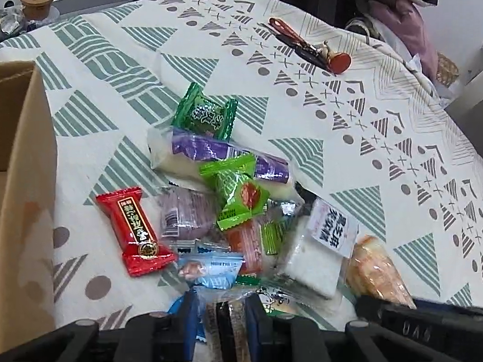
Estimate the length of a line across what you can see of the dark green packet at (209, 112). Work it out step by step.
Actual span ≈ 5.2 cm
Endpoints: (179, 102), (233, 121)
Span in pixels = √((233 − 179)² + (121 − 102)²) = 57 px
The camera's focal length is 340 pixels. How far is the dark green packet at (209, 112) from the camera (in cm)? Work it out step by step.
Depth = focal length × actual span ÷ span in pixels = 340 × 5.2 ÷ 57 = 31.0 cm
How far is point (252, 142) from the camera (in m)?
0.319
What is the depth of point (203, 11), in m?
0.453
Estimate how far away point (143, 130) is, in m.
0.290
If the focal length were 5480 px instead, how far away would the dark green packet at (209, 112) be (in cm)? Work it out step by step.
Depth = focal length × actual span ÷ span in pixels = 5480 × 5.2 ÷ 57 = 499.9 cm
